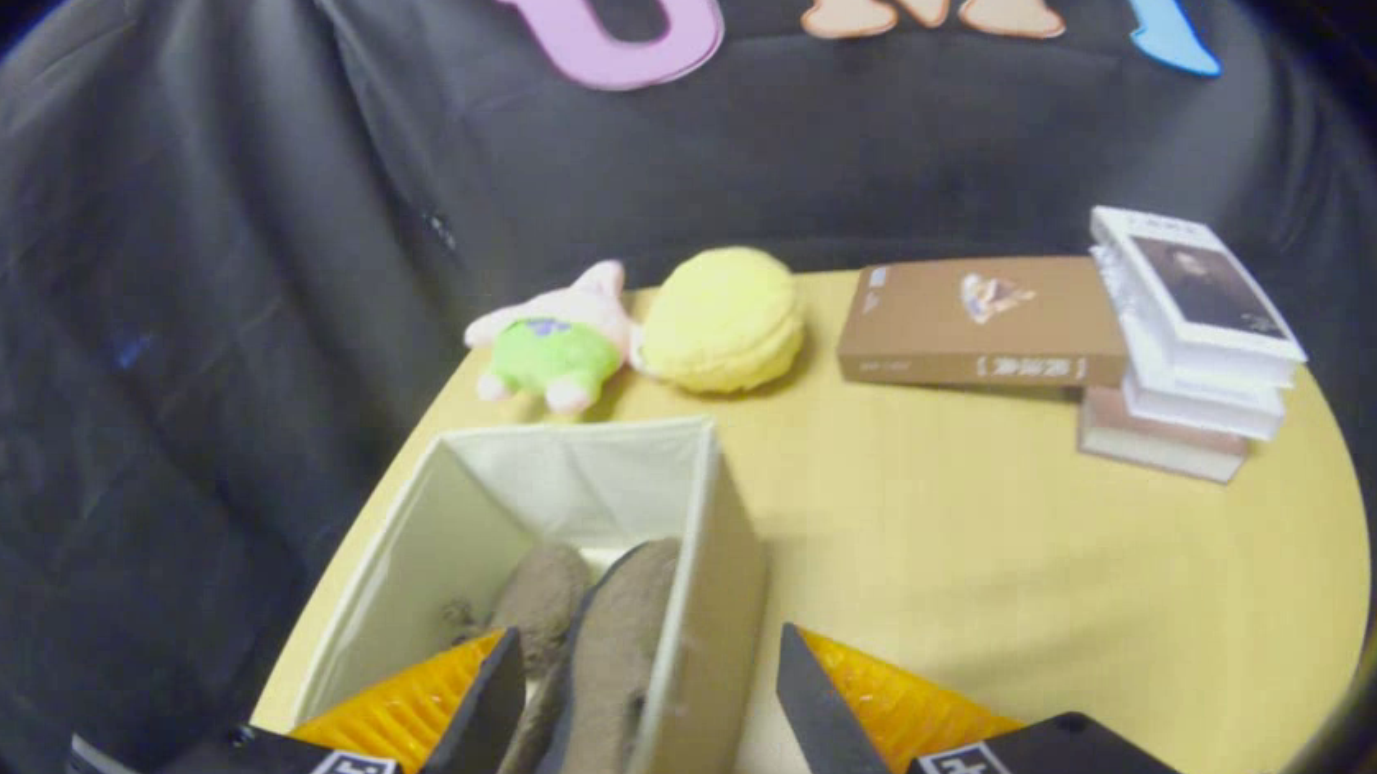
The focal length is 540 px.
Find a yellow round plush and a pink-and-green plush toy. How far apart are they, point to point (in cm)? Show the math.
Yellow round plush: pixel (725, 313), depth ≈ 47.5 cm
Pink-and-green plush toy: pixel (564, 337), depth ≈ 53.1 cm
Gap in the image plane ≈ 15.6 cm
Depth gap = 53.1 - 47.5 = 5.6 cm
Distance = √(gap in the image plane² + depth gap²) = √(15.6² + 5.6²) = 16.6 cm
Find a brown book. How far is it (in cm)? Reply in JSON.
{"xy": [967, 321], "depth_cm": 43.0}
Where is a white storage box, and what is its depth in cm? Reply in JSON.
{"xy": [602, 485], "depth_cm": 33.7}
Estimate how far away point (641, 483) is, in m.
0.33
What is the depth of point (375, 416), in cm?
86.3
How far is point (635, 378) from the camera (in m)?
0.60
